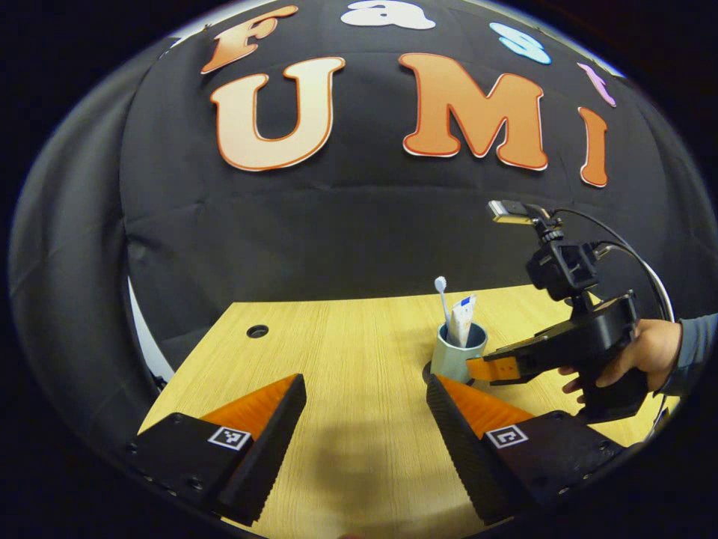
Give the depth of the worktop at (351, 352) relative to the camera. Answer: around 41.1 cm
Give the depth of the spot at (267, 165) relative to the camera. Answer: around 42.4 cm
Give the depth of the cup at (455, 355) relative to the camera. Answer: around 27.0 cm
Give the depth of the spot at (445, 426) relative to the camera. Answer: around 9.7 cm
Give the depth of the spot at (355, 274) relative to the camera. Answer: around 56.5 cm
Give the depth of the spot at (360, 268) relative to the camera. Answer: around 55.9 cm
